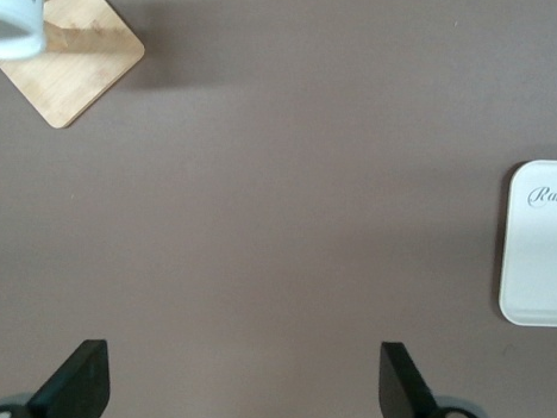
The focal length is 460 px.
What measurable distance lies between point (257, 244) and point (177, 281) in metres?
0.120

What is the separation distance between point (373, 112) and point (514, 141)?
0.186 metres

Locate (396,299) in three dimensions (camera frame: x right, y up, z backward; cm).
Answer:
(15.9, -12.1, -62.7)

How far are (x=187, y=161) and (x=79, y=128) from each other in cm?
14.9

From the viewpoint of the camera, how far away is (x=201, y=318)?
0.636 meters

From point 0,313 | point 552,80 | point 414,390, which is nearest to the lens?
point 414,390

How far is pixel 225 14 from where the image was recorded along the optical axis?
1.868ft

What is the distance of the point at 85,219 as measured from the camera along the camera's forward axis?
2.022 ft

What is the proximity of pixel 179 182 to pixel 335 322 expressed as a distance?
0.282 meters

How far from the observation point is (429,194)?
1.979 ft

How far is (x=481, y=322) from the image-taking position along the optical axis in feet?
2.070

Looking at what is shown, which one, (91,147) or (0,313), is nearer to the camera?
(91,147)

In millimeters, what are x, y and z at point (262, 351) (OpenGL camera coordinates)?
(-22, -197, -643)

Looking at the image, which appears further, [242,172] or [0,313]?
[0,313]

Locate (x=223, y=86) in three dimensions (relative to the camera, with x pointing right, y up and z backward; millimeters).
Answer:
(-71, 157, -584)

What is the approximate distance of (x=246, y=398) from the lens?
0.655 m

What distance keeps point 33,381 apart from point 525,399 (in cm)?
69.1

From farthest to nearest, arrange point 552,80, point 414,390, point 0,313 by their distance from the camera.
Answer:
point 0,313 > point 552,80 > point 414,390

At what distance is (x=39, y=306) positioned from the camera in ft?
2.093

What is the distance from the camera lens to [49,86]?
58.0 centimetres

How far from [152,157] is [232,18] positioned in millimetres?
205

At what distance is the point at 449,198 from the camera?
60.3 centimetres

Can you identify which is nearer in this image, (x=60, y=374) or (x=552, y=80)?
(x=60, y=374)
